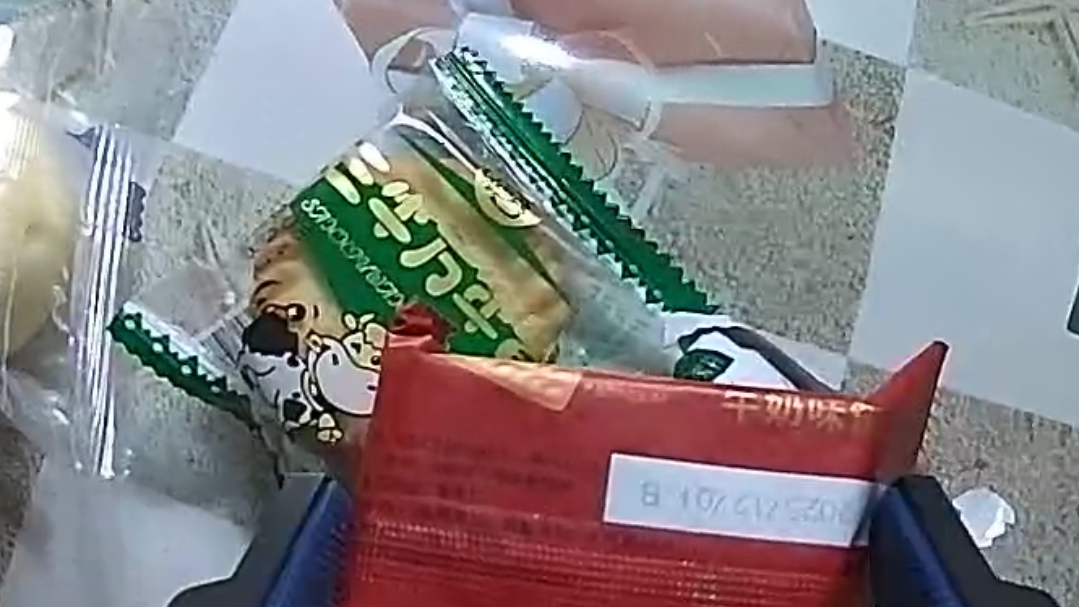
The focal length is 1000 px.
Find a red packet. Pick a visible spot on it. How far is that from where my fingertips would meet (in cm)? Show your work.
Where the fingertips would meet: at (602, 497), depth ≈ 13.1 cm
Red packet: at (558, 531), depth ≈ 11.2 cm
Ahead = object depth - fingertip depth = 11.2 - 13.1 = -1.9 cm
Right of the fingertips ≈ -0.5 cm
Down from the fingertips ≈ -0.1 cm
Distance = √(ahead² + right² + down²) = √((-1.9)² + (-0.5)² + (-0.1)²) = 2.0 cm
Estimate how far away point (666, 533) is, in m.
0.112
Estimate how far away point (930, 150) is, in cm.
18.9
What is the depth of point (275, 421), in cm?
13.9
